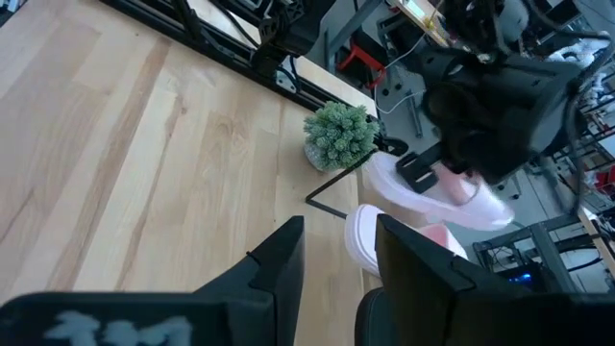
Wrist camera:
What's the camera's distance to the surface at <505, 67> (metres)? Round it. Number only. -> 0.29
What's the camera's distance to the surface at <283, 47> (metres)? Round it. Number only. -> 0.57
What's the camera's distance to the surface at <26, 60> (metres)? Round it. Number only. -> 0.39
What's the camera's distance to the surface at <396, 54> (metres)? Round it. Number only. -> 2.71
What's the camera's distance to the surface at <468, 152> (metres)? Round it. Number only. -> 0.35
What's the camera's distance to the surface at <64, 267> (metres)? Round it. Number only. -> 0.32
